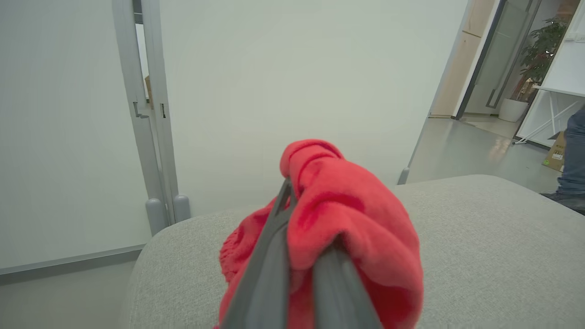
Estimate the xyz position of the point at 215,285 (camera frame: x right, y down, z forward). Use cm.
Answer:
(-10.1, 16.2, 29.4)

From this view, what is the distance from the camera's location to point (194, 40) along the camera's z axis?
0.505m

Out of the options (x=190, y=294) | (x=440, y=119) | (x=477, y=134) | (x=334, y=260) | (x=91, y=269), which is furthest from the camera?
(x=440, y=119)

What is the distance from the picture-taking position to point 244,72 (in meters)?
0.579

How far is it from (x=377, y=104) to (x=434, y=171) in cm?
138.6

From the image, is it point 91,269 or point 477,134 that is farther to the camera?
point 477,134

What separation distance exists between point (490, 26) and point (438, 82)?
3489 millimetres

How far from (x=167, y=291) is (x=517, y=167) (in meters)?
3.085

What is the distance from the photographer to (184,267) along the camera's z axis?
1.045 feet

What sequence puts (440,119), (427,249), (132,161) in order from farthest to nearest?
(440,119) > (132,161) > (427,249)

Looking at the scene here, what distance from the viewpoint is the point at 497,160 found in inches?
89.99

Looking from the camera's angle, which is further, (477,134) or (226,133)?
(477,134)

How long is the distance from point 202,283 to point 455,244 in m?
0.436

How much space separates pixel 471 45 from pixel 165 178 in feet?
13.754

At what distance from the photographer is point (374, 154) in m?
0.925

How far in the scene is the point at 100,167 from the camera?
0.543 metres

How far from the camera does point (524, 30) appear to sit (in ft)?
11.032

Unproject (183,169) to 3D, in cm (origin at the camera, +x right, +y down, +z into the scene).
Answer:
(-30.6, 1.8, 63.1)

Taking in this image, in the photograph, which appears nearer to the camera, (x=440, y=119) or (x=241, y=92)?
(x=241, y=92)

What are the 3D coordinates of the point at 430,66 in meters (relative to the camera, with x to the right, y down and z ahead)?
(0.522, -0.363, 0.828)

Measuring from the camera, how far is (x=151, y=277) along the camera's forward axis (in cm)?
31.1

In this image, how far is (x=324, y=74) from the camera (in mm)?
670

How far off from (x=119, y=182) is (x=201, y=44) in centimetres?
41.3
